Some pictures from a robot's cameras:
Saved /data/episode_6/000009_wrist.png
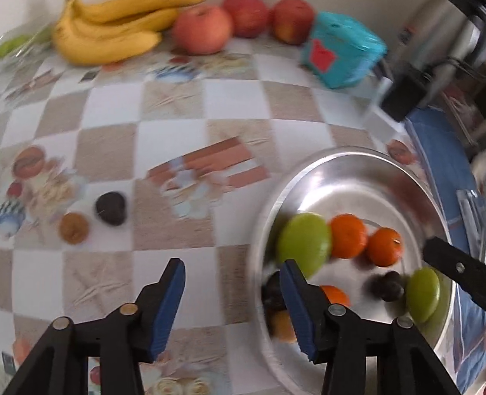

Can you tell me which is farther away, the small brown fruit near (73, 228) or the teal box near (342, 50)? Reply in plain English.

Comparing the teal box near (342, 50) and the small brown fruit near (73, 228), the more distant object is the teal box.

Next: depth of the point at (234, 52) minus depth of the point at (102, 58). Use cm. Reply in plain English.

The point at (234, 52) is farther from the camera than the point at (102, 58) by 5.3cm.

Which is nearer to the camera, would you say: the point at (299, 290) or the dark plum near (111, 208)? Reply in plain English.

Out of the point at (299, 290) and the dark plum near (111, 208), closest to the camera is the point at (299, 290).

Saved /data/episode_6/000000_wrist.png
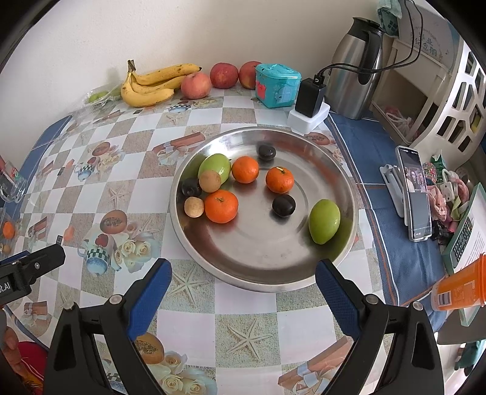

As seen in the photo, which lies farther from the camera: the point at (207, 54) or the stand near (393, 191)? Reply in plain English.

Between the point at (207, 54) and the stand near (393, 191), the object deeper in the scene is the point at (207, 54).

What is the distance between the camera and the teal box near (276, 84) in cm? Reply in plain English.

The teal box near (276, 84) is at a depth of 30.2cm.

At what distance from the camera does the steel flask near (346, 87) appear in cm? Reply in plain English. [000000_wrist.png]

The steel flask near (346, 87) has a depth from the camera of 31.9cm.

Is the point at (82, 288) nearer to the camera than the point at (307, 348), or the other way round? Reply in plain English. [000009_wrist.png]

Between the point at (307, 348) and the point at (82, 288), the one more in the foreground is the point at (307, 348).

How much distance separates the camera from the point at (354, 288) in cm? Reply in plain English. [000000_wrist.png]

Looking through the camera, the point at (354, 288) is about 7.2cm away.

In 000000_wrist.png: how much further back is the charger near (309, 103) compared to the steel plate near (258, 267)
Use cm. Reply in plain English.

The additional distance from the camera to the charger near (309, 103), beyond the steel plate near (258, 267), is 7.4cm.

